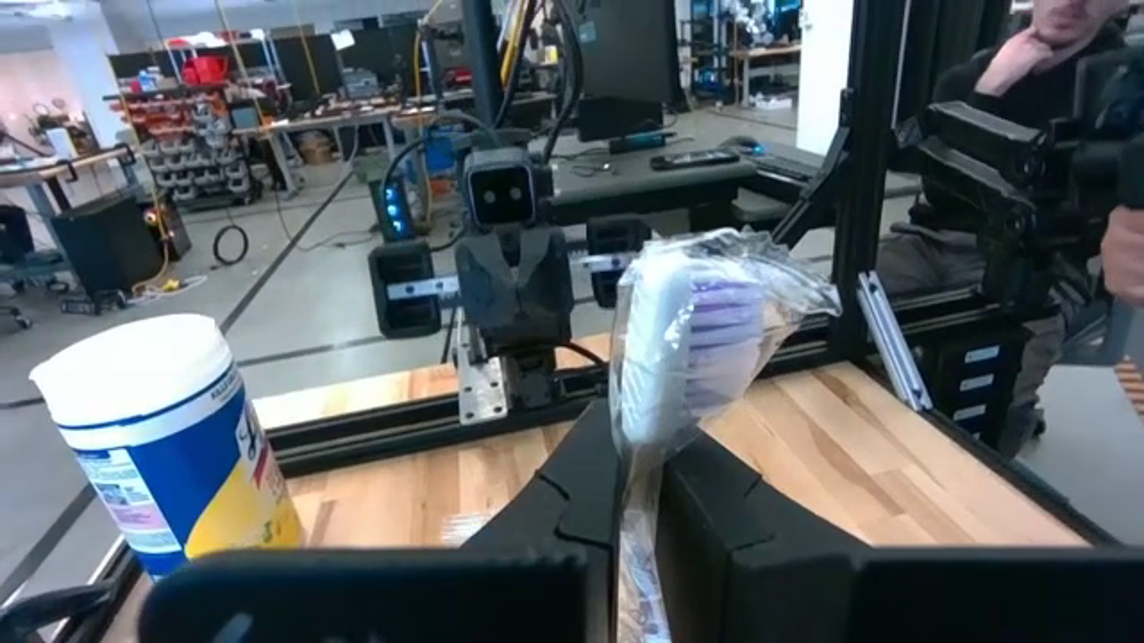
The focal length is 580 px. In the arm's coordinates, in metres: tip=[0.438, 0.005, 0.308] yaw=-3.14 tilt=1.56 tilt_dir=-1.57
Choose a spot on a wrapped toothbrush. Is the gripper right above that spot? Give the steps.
Wrapped toothbrush: at (689, 340)
Where the gripper would land: below the picture
Offset right in the picture ≈ 0.008 m
Offset up in the picture ≈ -0.023 m (measured parallel to the ground, though from here the point appears above the landing spot)
Picture right, in the arm's axes = (cos(yaw), sin(yaw)) = (cos(-3.14), sin(-3.14)) = (-1.000, -0.002)
Picture up, in the arm's axes = (-sin(yaw), cos(yaw)) = (0.002, -1.000)
Move = offset right × picture right + offset up × picture up = 0.008 × (-1.000, -0.002) + (-0.023) × (0.002, -1.000) = (-0.008, 0.023) m
New position = tip + move = (0.438, 0.005) + (-0.008, 0.023) = (0.430, 0.028) m
Length of the move = √((-0.008)² + 0.023²) = 0.024 m
Lined up (within 0.02 m)? 0.024 ≥ 0.02, so no
